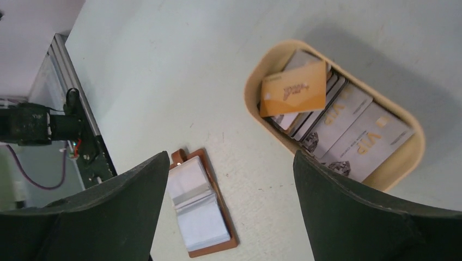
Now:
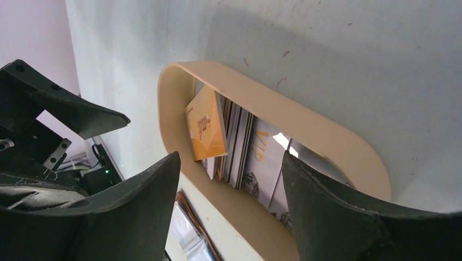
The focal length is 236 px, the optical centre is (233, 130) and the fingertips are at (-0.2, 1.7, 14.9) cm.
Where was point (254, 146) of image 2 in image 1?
[326, 114]
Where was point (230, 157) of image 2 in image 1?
[304, 118]
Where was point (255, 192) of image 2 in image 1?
[312, 147]
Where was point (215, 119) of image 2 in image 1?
[319, 85]
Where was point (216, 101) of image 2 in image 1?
[325, 74]
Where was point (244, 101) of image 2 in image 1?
[358, 79]
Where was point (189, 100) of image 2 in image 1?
[269, 72]
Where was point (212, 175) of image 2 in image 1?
[287, 126]
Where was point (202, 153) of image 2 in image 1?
[282, 110]
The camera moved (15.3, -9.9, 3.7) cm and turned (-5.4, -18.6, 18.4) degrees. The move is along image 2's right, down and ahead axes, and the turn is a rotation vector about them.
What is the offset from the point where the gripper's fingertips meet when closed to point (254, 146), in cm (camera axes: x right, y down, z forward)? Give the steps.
Same point in image 1: (326, 114)
Lens distortion: small
Without the rotation = (326, 114) rotated by (5.4, 18.6, -18.4) degrees = (416, 36)
Parallax in x = 416 - 254 = 162 px
Pixels from centre = 416 - 233 = 183 px
Depth = (focal length × move right - pixels from centre × move ahead) / parallax = (236 × 15.3 - 183 × 3.7) / 162 = (3610.8 - 677.1) / 162 = 2933.7 / 162 = 18.1 cm
Right of the camera = (x - centre x) × depth / focal length = (254 - 233) × 18.1 / 236 = 1.6 cm
Down from the camera = (y - centre y) × depth / focal length = (146 - 130) × 18.1 / 236 = 1.2 cm
From the fingertips = (right, down, depth) - fingertips = (1.6, 1.2, 18.1) - (-0.2, 1.7, 14.9) = (1.8, -0.5, 3.2) cm
Between the fingers? no
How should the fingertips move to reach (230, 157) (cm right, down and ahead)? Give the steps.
Same point in image 1: (304, 118)
Lens distortion: small
Without the rotation = (304, 118) rotated by (5.4, 18.6, -18.4) degrees = (387, 52)
Parallax in x = 387 - 230 = 157 px
Pixels from centre = 387 - 233 = 154 px
Depth = (focal length × move right - pixels from centre × move ahead) / parallax = (236 × 15.3 - 154 × 3.7) / 157 = (3610.8 - 569.8) / 157 = 3041 / 157 = 19.4 cm
Right of the camera = (x - centre x) × depth / focal length = (230 - 233) × 19.4 / 236 = -0.2 cm
Down from the camera = (y - centre y) × depth / focal length = (157 - 130) × 19.4 / 236 = 2.2 cm
From the fingertips = (right, down, depth) - fingertips = (-0.2, 2.2, 19.4) - (-0.2, 1.7, 14.9) = (0.0, 0.5, 4.5) cm
Between the fingers? no
